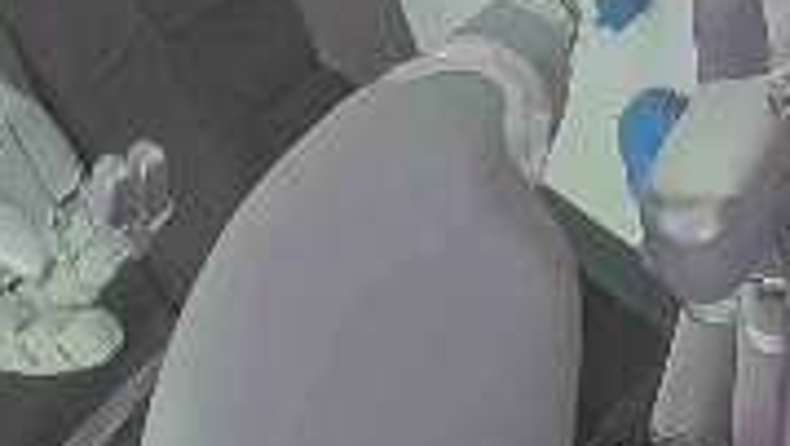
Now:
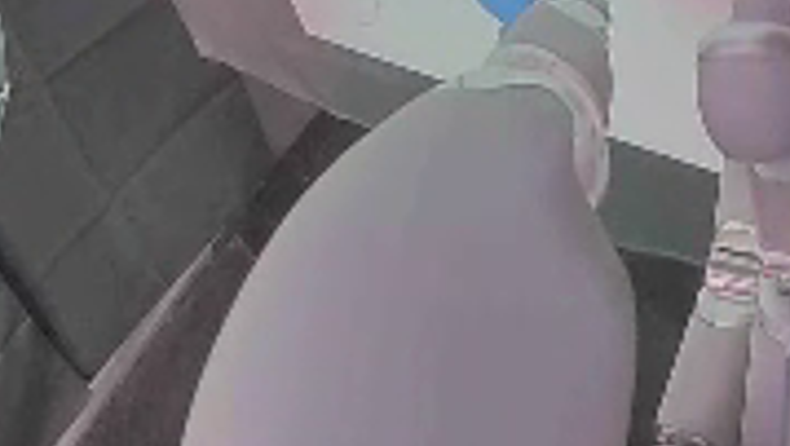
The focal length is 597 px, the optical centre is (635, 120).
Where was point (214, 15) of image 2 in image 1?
[342, 44]
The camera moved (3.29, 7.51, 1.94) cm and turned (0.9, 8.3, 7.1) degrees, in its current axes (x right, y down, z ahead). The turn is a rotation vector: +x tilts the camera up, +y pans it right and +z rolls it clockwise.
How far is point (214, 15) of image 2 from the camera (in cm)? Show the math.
Match in image 1: (342, 44)
Lens distortion: too large to triangulate
Depth by eye ≈ 52.5 cm
